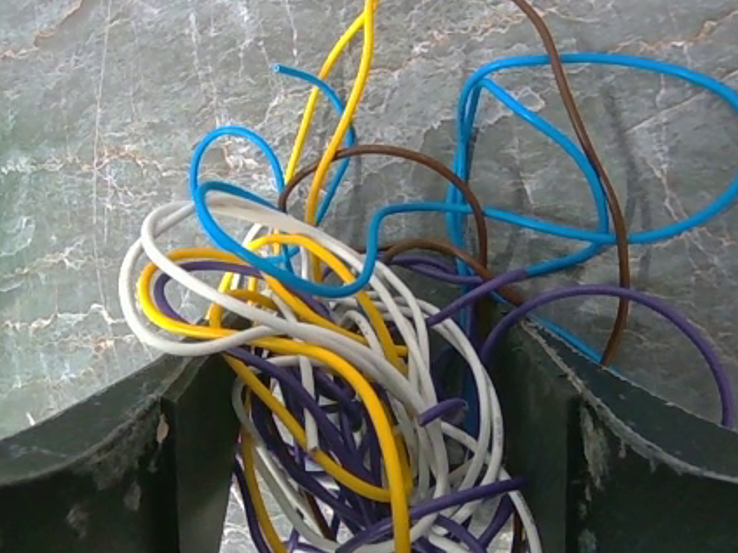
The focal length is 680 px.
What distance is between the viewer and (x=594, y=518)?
0.275 ft

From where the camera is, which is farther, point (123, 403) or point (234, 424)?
point (234, 424)

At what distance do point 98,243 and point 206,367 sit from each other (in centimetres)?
13.9

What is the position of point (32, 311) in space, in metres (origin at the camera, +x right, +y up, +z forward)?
(-0.125, -0.013, 0.254)

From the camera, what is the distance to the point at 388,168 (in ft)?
0.563

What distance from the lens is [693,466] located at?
66 millimetres

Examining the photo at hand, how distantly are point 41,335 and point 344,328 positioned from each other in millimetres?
167

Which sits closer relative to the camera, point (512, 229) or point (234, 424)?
point (234, 424)

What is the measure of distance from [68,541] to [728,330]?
0.387 ft

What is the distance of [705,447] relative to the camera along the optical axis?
0.075m

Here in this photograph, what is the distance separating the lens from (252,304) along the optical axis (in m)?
0.128

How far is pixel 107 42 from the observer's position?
0.234m

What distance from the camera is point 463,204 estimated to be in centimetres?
15.8

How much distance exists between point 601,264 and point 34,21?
0.763 feet

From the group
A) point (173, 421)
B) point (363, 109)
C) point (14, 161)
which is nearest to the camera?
point (173, 421)

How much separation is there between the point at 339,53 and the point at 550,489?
12.4 centimetres

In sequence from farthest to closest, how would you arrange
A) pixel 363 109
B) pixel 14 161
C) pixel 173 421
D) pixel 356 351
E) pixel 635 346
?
1. pixel 14 161
2. pixel 363 109
3. pixel 635 346
4. pixel 356 351
5. pixel 173 421

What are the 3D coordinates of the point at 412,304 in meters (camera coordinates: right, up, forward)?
(0.008, -0.005, 0.130)

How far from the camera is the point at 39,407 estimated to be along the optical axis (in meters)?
0.250

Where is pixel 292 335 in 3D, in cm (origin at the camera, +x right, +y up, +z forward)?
(-1.3, -1.0, 11.9)

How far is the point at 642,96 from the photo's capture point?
138 mm

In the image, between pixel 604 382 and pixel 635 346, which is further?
pixel 635 346

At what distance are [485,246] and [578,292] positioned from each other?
0.083 ft
